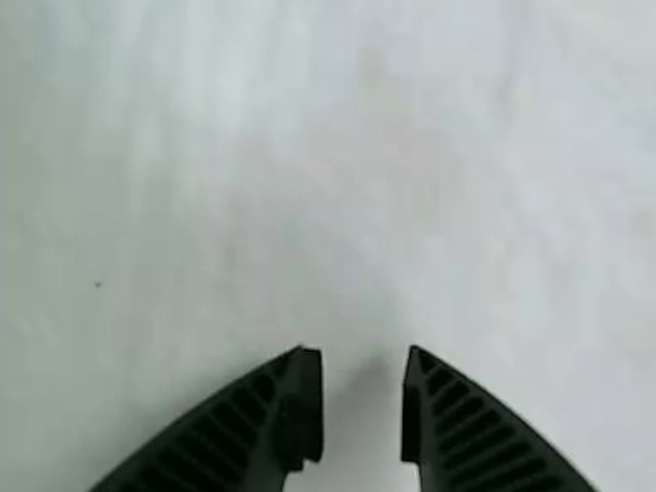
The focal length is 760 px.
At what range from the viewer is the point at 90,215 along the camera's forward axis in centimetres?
13.4

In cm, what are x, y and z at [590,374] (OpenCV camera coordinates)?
(4.3, 2.1, 12.4)

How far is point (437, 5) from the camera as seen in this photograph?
125 millimetres

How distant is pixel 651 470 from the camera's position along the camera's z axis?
0.123 metres

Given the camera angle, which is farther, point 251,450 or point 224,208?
point 224,208

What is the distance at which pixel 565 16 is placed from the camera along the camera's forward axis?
122 millimetres

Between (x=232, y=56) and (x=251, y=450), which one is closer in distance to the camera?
(x=251, y=450)

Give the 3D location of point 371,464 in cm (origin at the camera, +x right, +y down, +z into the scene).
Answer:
(0.7, 3.7, 13.0)

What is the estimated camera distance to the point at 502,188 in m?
0.124

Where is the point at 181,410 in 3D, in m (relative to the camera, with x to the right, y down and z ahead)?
(-0.025, 0.029, 0.133)

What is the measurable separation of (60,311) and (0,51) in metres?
0.046

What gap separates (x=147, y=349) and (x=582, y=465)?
0.077 m

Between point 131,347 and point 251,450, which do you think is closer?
point 251,450

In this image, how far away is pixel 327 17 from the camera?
0.127 meters

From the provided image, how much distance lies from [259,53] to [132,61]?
22 mm

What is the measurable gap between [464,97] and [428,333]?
4.0 centimetres

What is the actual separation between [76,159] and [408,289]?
61mm

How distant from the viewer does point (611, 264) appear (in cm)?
12.2

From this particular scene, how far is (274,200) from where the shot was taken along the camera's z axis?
0.130 m

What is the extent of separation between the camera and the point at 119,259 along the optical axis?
13.4 cm

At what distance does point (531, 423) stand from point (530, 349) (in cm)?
1.3
